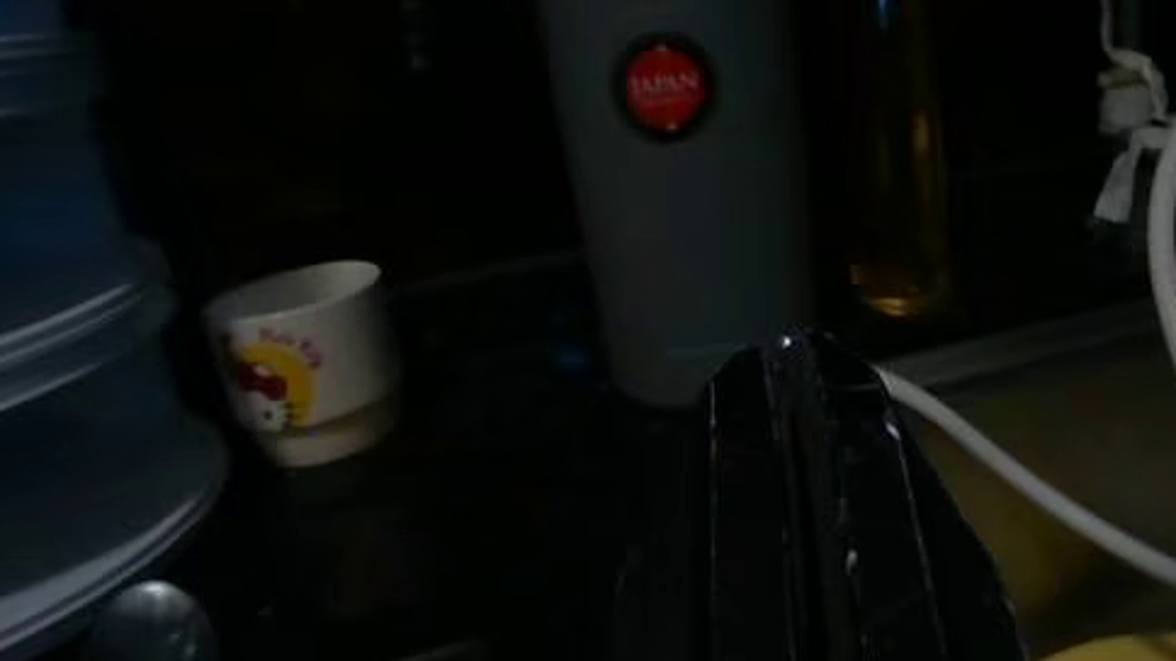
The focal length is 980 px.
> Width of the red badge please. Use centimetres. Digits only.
3.7
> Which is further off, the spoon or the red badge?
red badge
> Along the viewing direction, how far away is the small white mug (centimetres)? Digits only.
44.7
